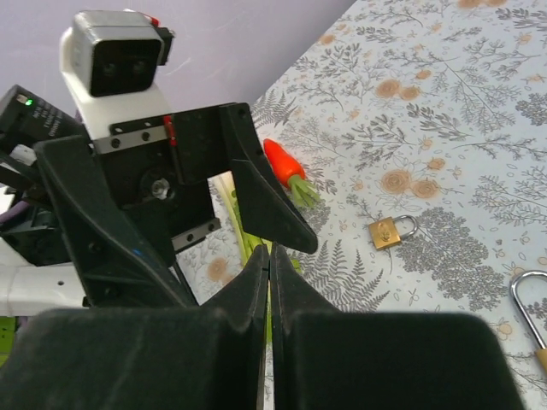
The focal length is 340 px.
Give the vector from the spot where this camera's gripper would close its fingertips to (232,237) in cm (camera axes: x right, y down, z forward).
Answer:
(-6.6, 2.9, 40.9)

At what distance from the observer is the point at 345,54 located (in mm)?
640

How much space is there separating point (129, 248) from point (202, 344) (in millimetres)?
148

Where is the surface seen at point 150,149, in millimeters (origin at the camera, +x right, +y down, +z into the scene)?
(-82, -39, 224)

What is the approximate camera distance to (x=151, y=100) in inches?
8.77

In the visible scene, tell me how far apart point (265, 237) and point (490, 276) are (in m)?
0.258

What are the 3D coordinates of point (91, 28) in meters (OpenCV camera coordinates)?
(-0.094, -0.093, 0.172)

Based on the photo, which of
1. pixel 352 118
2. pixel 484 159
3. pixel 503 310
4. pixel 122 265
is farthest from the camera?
pixel 352 118

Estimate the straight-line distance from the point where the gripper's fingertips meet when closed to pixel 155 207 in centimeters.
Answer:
10.3

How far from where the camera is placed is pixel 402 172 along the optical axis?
18.10 inches

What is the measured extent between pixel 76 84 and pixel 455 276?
389 millimetres

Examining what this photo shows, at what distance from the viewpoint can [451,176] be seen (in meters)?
0.422

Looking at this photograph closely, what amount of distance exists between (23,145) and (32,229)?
92mm

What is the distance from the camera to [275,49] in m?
0.724

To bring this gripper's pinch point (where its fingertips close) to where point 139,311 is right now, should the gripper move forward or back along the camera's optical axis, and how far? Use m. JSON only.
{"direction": "back", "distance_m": 0.114}

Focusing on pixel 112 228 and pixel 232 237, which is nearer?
pixel 112 228

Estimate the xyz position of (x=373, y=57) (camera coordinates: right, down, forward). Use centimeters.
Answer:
(17.8, -27.1, 59.8)

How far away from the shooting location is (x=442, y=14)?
56.5 centimetres

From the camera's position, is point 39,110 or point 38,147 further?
point 39,110

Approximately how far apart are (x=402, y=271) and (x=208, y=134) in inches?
11.18

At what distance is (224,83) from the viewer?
0.705m

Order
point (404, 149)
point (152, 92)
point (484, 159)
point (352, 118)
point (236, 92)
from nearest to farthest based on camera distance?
point (152, 92), point (484, 159), point (404, 149), point (352, 118), point (236, 92)

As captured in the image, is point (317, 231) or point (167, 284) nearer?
point (167, 284)

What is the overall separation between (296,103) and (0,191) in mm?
485

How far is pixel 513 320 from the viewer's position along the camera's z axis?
0.323 m

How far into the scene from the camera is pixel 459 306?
1.154 ft

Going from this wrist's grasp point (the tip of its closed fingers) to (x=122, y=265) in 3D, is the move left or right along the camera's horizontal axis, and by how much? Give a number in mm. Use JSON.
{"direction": "left", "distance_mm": 82}
